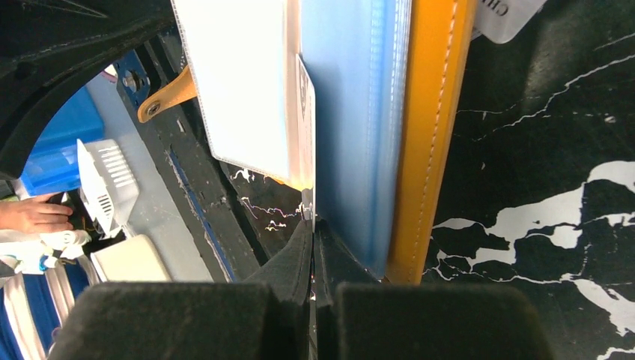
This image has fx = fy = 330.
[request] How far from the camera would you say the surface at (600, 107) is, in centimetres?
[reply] About 8.1 centimetres.
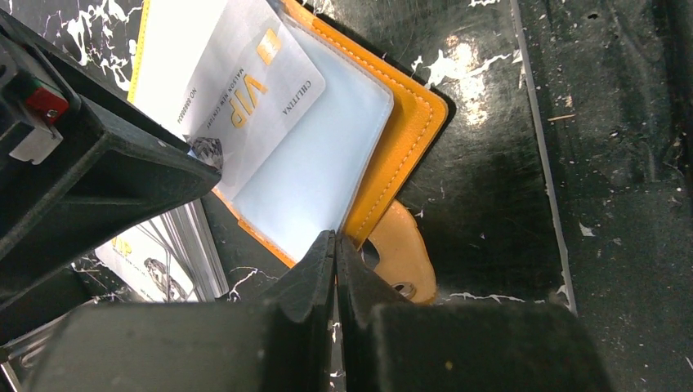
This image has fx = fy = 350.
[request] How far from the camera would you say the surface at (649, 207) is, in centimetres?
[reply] About 10.3 centimetres.
